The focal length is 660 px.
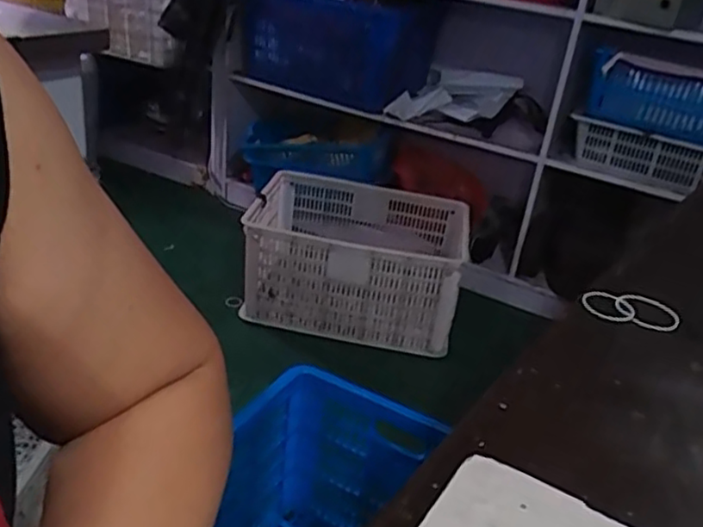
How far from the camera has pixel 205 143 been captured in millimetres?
2264

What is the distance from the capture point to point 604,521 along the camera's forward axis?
388mm

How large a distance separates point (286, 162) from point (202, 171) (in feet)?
1.303

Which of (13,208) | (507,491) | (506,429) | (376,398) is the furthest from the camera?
(376,398)

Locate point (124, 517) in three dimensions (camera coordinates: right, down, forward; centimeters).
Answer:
(-9.4, 10.6, 27.5)

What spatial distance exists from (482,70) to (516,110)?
0.417 m

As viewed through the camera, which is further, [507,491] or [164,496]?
[507,491]

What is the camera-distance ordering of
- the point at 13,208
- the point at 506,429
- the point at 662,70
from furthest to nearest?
the point at 662,70 > the point at 506,429 > the point at 13,208

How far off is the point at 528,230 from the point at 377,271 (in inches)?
24.48

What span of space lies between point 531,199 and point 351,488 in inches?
41.79

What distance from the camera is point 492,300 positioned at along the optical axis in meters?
1.939

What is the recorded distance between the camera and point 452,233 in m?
1.870

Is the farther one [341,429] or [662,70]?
[662,70]

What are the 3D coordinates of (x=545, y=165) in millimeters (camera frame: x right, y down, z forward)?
(492, -247, 1674)

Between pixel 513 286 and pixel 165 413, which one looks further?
pixel 513 286

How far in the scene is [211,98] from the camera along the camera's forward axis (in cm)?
213.2

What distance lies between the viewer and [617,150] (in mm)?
1546

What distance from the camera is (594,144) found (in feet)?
5.378

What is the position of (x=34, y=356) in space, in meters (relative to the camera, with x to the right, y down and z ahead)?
(-0.122, 0.036, 0.254)

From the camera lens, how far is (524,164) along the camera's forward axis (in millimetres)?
1753

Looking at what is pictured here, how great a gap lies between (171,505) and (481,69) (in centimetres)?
205.1

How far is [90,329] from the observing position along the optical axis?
27.1 centimetres

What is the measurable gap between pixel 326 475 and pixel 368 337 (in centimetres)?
56.1
